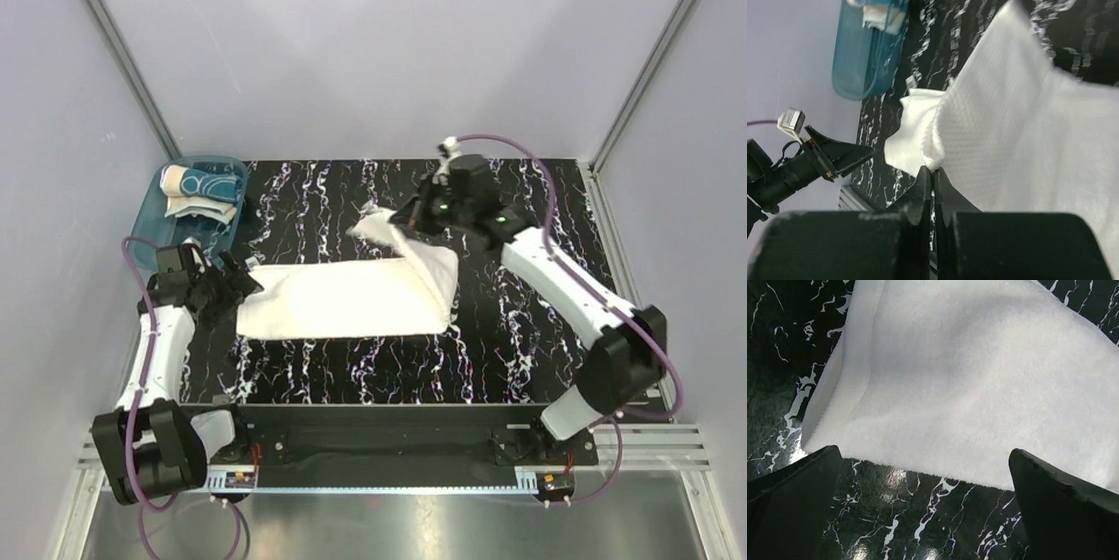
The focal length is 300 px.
<question>How far off is the towel seen at 988,360 from whoever took this picture? Reply in plain English.</question>
<answer>The depth is 23.9 centimetres.</answer>
<question>How far is the spot at pixel 1098,386 from me, looking through this camera? Reply in plain English.</question>
<answer>That's 35.7 centimetres.</answer>
<question>From where this photo was taken, how far away is the spot at pixel 926,425? Reply in plain English.</question>
<answer>About 24.4 centimetres from the camera.</answer>
<question>In this picture, how far from the camera is the spot at pixel 896,412? Reply in plain English.</question>
<answer>Estimated at 22.1 centimetres.</answer>
<question>Guess how far the spot at pixel 935,328 is from the lens. Reply in plain English.</question>
<answer>Estimated at 21.6 centimetres.</answer>
<question>How far into the scene is the spot at pixel 1010,536, counting from the camera? Reply in plain English.</question>
<answer>39.7 centimetres, roughly.</answer>
<question>Quick one: depth of the spot at pixel 983,281? Reply in plain English.</question>
<answer>Approximately 22.4 centimetres.</answer>
<question>Give an estimate of the distance between the spot at pixel 935,328 and the towel seen at 988,360. Reply in plain English.</question>
<answer>The distance is about 5.2 centimetres.</answer>
